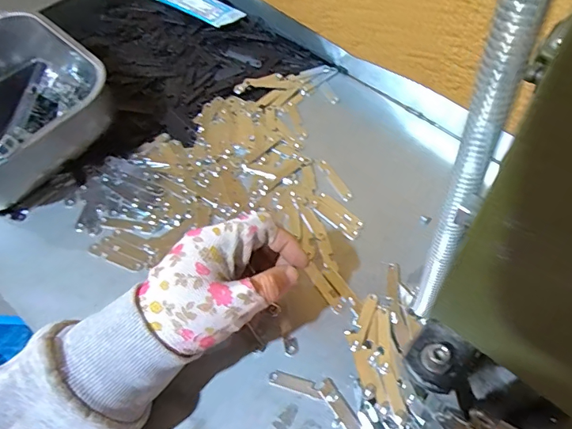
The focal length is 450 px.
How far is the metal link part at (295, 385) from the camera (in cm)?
34.0
